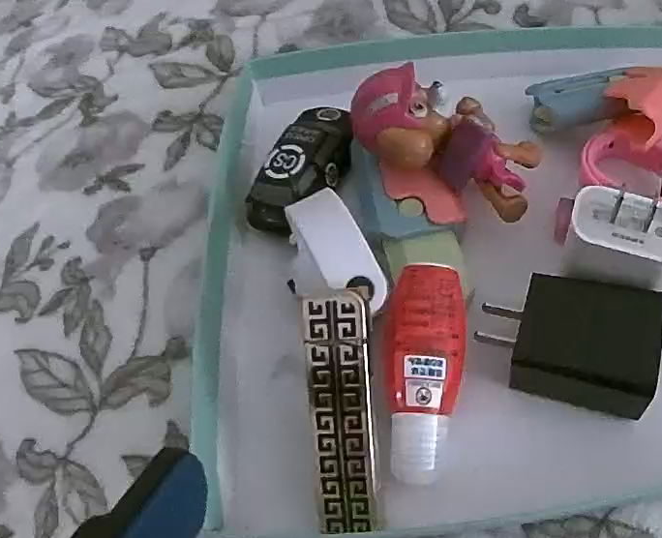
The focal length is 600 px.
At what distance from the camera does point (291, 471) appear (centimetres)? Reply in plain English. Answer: Depth: 21.1cm.
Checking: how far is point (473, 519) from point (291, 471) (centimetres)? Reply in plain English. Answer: They're about 6.8cm apart.
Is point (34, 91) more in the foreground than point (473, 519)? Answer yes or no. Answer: No
